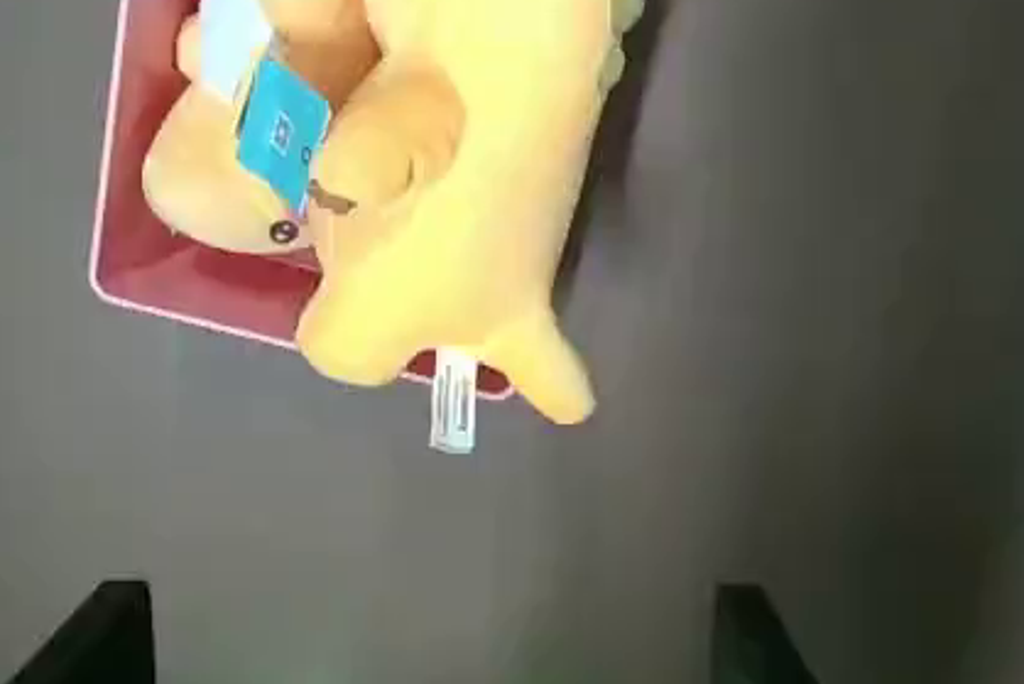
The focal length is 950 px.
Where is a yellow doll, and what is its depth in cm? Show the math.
Pixel: (503, 1)
Endpoints: (349, 105), (592, 134)
Apparent span = √((592 − 349)² + (134 − 105)²) = 245 px
Actual span ≈ 10.7 cm
Depth = focal length × actual span ÷ apparent span = 950 × 10.7 ÷ 245 = 41.5 cm
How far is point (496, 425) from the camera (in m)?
0.634
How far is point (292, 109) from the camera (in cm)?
40.4
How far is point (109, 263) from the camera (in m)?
0.525
